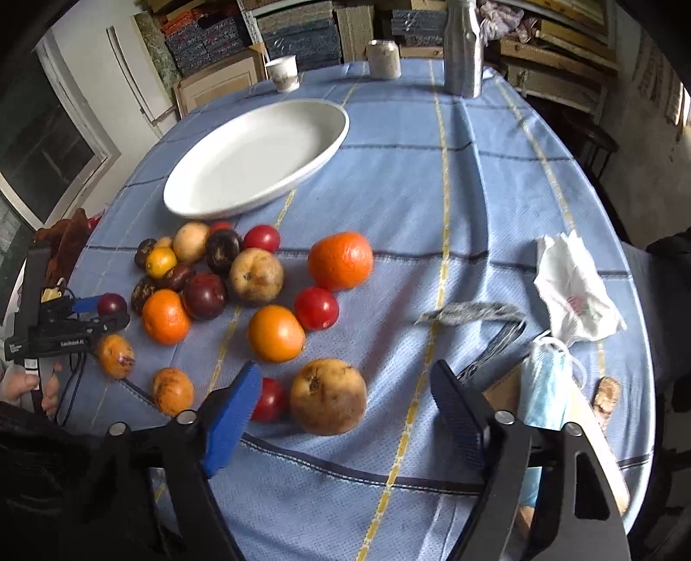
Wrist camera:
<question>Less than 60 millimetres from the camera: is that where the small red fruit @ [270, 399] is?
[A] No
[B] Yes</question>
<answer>[A]</answer>
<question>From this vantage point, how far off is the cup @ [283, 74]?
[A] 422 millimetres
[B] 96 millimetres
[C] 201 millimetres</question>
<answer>[A]</answer>
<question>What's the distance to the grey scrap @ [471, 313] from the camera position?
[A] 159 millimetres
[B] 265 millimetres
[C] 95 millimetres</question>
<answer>[A]</answer>
